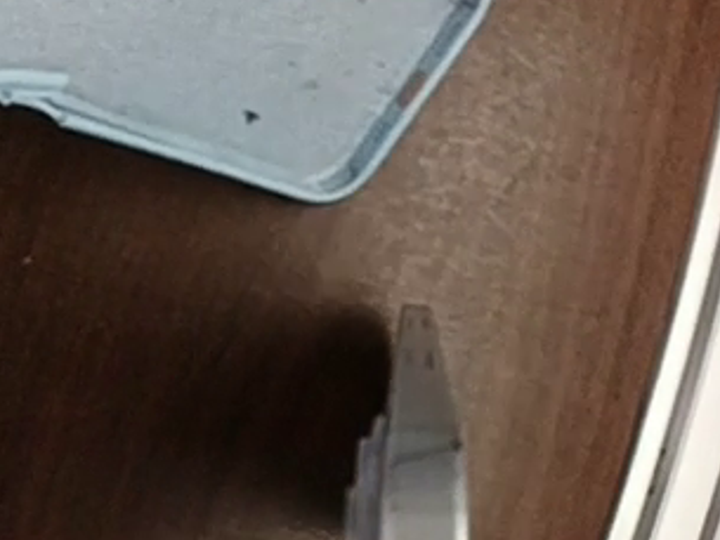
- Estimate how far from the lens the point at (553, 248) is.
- roughly 23.2 cm
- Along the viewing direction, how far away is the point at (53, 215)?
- roughly 19.0 cm
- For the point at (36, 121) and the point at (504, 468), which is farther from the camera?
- the point at (504, 468)
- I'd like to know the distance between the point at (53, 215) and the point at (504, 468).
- roughly 14.3 cm
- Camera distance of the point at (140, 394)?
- roughly 19.4 cm
